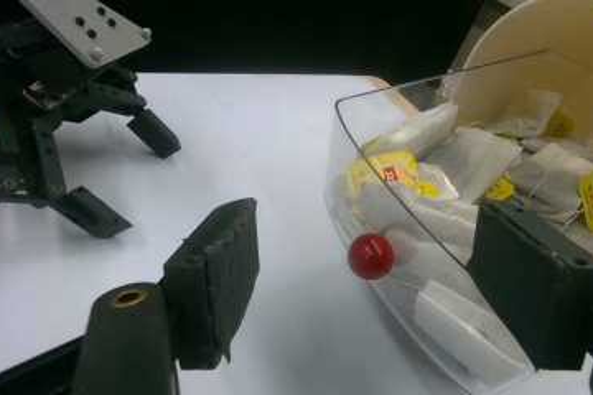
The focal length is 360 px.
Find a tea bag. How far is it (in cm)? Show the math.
Pixel: (475, 155)
Edge pixels: (451, 135), (494, 178)
Apparent size = sqrt((494 - 451)^2 + (178 - 135)^2) = 61 px
Real size: about 3.3 cm
Depth = focal length * real size / apparent size = 360 * 3.3 / 61 = 19.5 cm
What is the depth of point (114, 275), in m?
0.225
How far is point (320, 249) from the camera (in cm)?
28.6
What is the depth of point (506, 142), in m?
0.184
